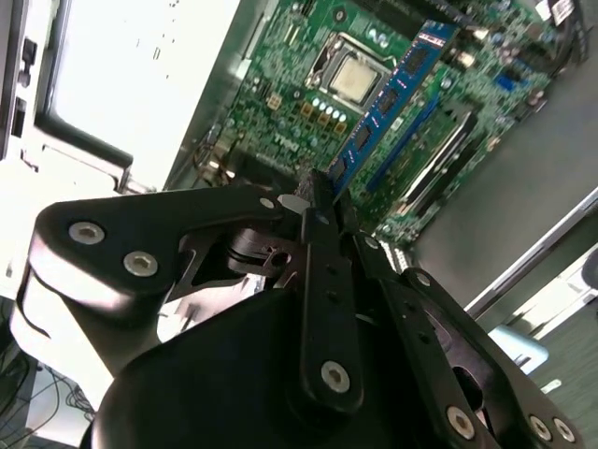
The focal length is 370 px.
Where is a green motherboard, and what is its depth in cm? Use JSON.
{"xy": [304, 95], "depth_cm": 34.6}
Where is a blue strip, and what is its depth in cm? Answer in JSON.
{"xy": [416, 65], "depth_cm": 13.9}
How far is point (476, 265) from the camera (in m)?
0.318
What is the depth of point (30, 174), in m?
0.228
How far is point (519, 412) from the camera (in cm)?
8.3
